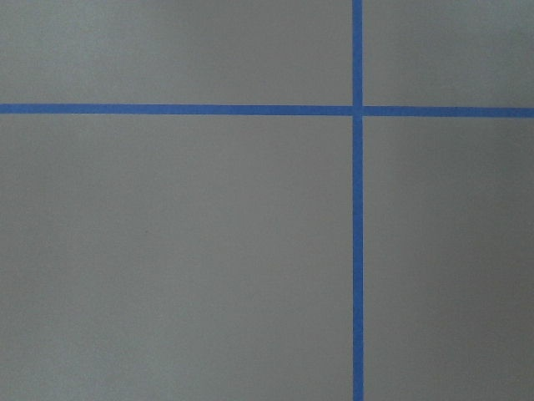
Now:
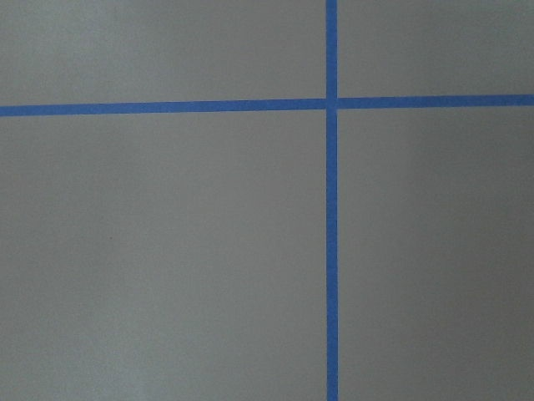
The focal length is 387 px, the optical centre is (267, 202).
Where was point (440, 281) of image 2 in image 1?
[457, 274]
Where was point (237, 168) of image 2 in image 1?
[270, 169]
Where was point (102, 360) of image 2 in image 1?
[135, 356]
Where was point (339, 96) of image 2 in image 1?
[364, 104]
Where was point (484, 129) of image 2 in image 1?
[493, 136]
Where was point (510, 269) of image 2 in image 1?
[519, 262]
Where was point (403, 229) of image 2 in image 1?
[423, 226]
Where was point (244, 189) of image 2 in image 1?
[276, 189]
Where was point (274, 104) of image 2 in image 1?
[304, 111]
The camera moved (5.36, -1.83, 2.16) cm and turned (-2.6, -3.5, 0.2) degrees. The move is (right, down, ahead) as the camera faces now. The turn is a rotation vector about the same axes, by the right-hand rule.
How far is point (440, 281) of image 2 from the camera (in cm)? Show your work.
Same point in image 1: (457, 274)
Lens distortion: small
Corrected for the turn = (457, 274) rotated by (2.6, 3.5, -0.2) degrees = (486, 257)
Parallax in x = 486 - 440 = 46 px
Pixels from centre = 486 - 267 = 219 px
Depth = (focal length * move right - pixels from centre * move ahead) / parallax = (387 * 5.36 - 219 * 2.16) / 46 = (2074.32 - 473.04) / 46 = 1601.28 / 46 = 34.8 cm
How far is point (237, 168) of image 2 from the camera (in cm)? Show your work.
Same point in image 1: (270, 169)
Lens distortion: small
Corrected for the turn = (270, 169) rotated by (2.6, 3.5, -0.2) degrees = (294, 151)
Parallax in x = 294 - 237 = 57 px
Pixels from centre = 294 - 267 = 27 px
Depth = (focal length * move right - pixels from centre * move ahead) / parallax = (387 * 5.36 - 27 * 2.16) / 57 = (2074.32 - 58.32) / 57 = 2016 / 57 = 35.4 cm
